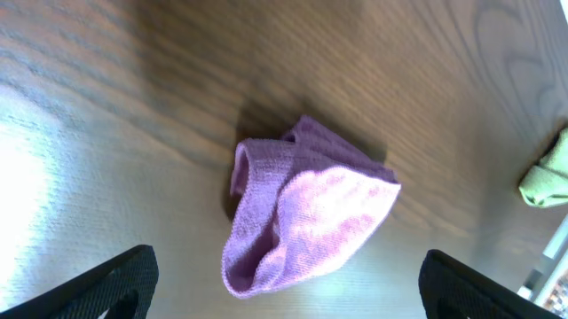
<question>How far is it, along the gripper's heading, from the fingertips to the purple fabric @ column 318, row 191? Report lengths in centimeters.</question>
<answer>In the gripper's forward direction, the gap from the tips to the purple fabric measures 10.7 cm.</answer>
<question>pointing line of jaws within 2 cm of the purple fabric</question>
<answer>No</answer>
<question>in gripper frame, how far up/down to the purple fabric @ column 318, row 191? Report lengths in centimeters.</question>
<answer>The TCP, moving up or down in the gripper frame to center on the purple fabric @ column 318, row 191, needs to go 4.1 cm down.</answer>
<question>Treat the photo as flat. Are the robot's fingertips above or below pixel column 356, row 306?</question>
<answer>In the photo, the robot's fingertips are above pixel column 356, row 306.</answer>
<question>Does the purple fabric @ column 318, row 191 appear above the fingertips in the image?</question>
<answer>Yes.</answer>
